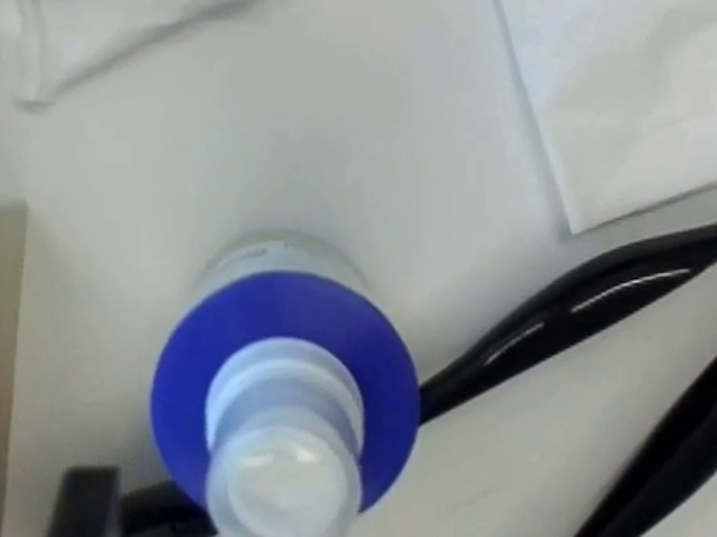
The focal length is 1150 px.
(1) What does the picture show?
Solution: A bottle-like object with a blue collar and a pale cap is seen from above on a white surface, with glossy black curved objects and white paper-like sheets around it.
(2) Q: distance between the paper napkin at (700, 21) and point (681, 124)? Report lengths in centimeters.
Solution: ~2.9 cm
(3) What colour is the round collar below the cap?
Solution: The round collar is blue.
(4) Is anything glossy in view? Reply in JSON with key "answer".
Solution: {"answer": "yes"}
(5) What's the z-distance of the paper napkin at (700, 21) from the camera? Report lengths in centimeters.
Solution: ~35.4 cm
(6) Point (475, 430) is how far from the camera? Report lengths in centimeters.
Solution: ~36.1 cm
